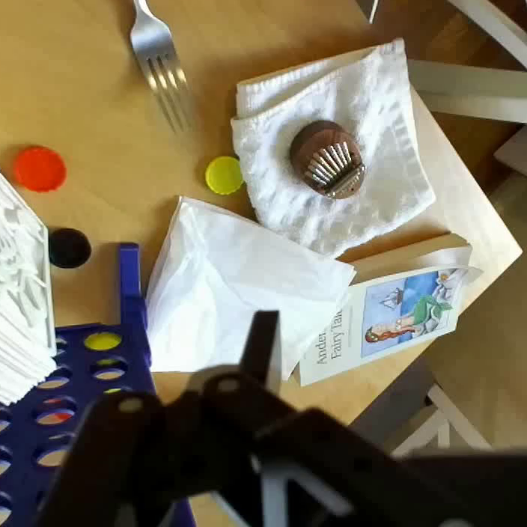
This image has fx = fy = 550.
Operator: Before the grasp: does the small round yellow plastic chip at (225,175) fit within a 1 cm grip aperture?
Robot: No.
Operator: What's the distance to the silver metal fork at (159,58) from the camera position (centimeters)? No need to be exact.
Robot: The silver metal fork at (159,58) lies at roughly 38 cm from the camera.
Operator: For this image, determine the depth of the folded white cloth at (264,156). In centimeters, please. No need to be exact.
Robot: The estimated depth of the folded white cloth at (264,156) from the camera is 43 cm.
